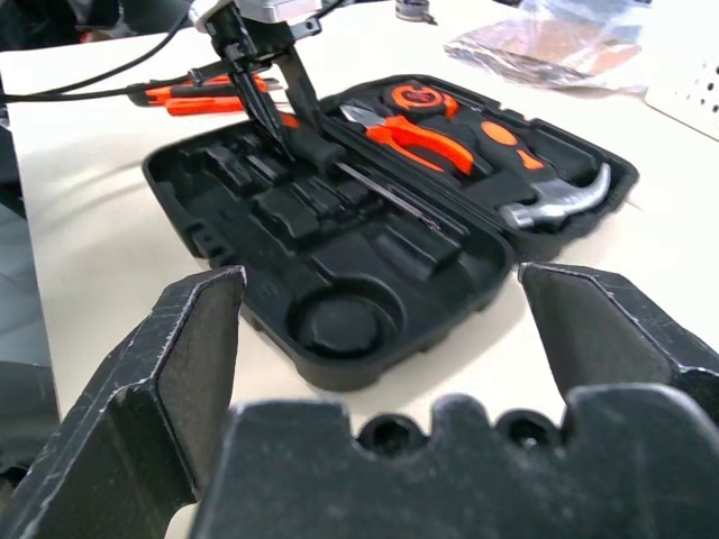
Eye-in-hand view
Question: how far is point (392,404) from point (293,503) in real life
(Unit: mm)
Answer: 178

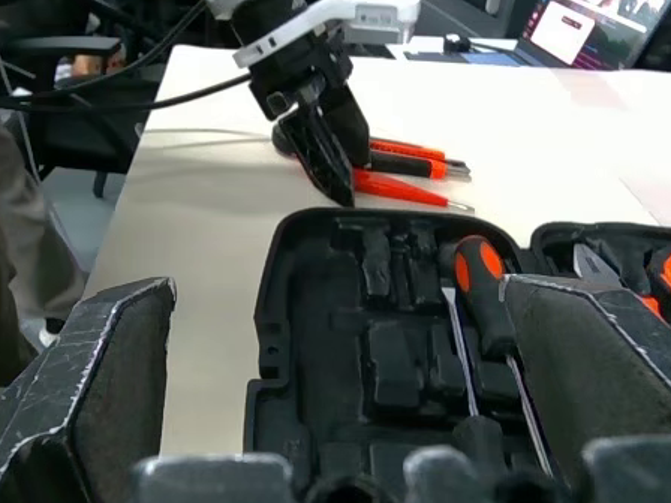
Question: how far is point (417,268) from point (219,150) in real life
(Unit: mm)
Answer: 215

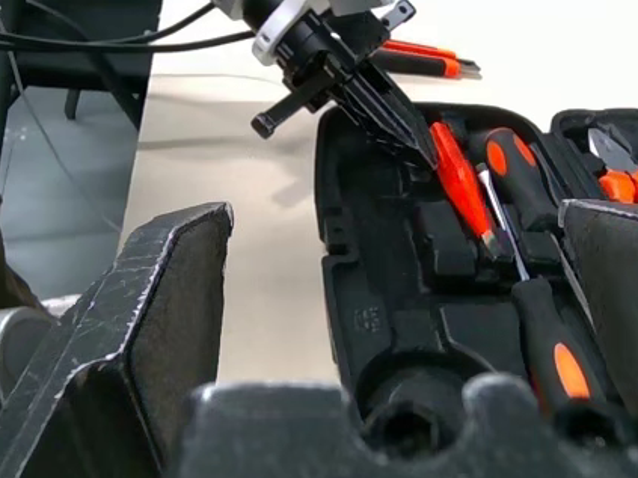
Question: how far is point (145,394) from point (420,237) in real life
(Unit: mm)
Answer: 249

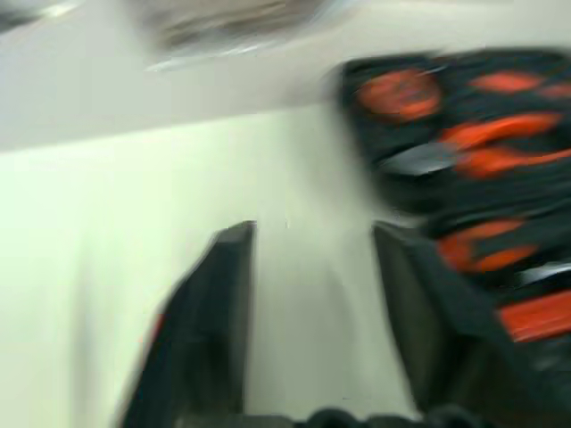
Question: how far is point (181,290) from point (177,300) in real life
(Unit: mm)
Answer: 2

